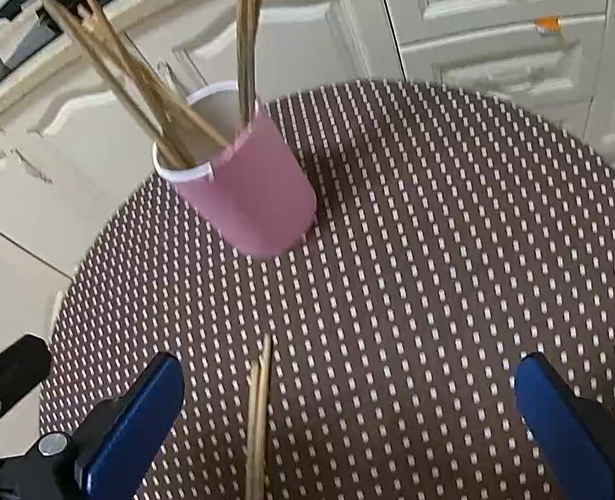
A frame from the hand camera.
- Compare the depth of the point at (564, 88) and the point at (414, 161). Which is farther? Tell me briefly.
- It would be the point at (564, 88).
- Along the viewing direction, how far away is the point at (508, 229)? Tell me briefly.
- The camera is 26.3 cm from the point at (508, 229).
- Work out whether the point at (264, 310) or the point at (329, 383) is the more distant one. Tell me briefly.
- That would be the point at (264, 310).
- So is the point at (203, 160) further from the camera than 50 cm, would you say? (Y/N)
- N
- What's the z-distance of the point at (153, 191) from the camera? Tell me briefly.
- Estimated at 41.5 cm.
